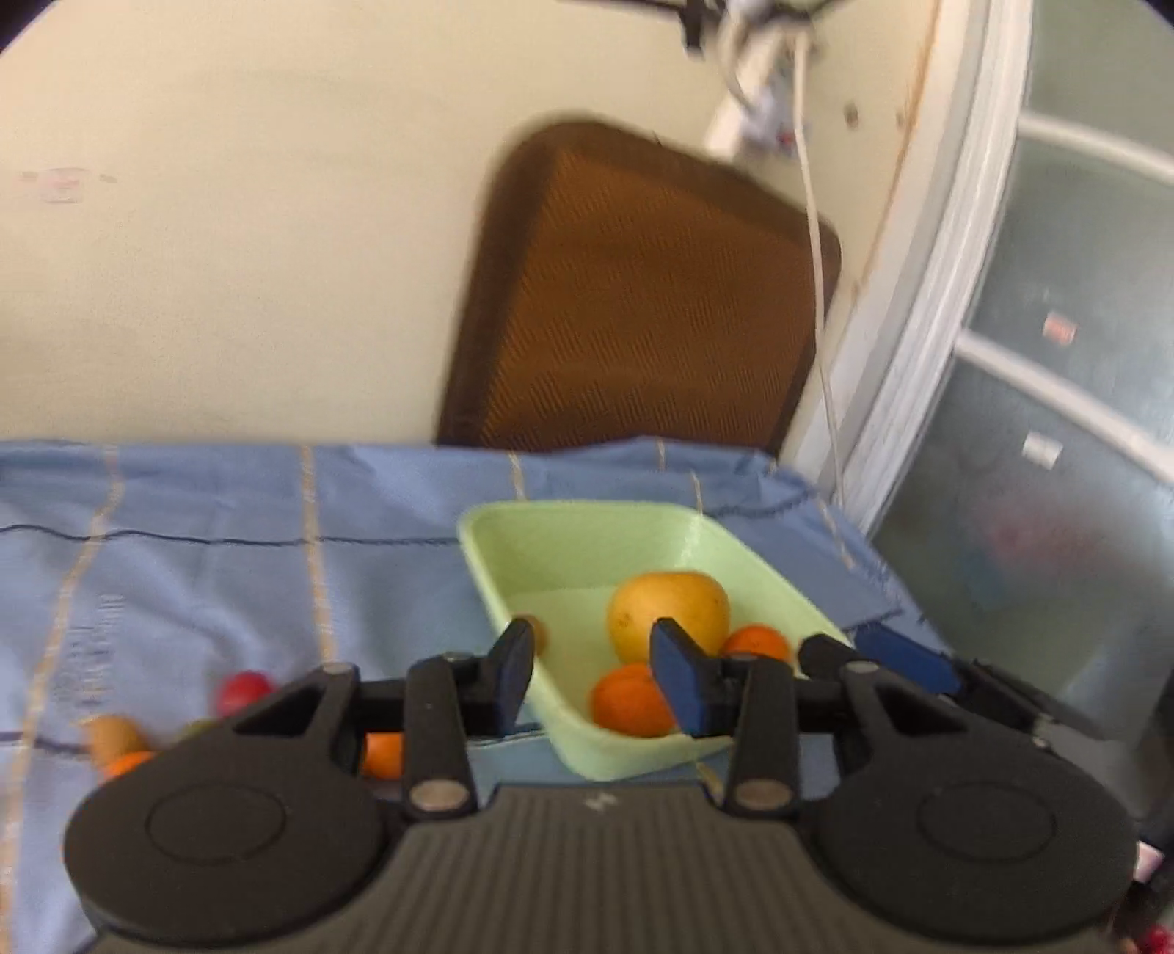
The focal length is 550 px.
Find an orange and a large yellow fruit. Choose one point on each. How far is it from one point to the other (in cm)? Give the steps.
Orange: at (629, 704), depth ≈ 21.6 cm
Large yellow fruit: at (695, 601), depth ≈ 25.2 cm
Difference across the image ≈ 4.9 cm
Depth difference = 25.2 - 21.6 = 3.6 cm
Distance = √(difference across the image² + depth difference²) = √(4.9² + 3.6²) = 6.1 cm
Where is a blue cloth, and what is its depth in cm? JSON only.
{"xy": [197, 588], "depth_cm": 23.1}
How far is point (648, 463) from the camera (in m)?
0.49
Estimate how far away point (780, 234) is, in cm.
42.8
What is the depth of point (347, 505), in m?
0.35
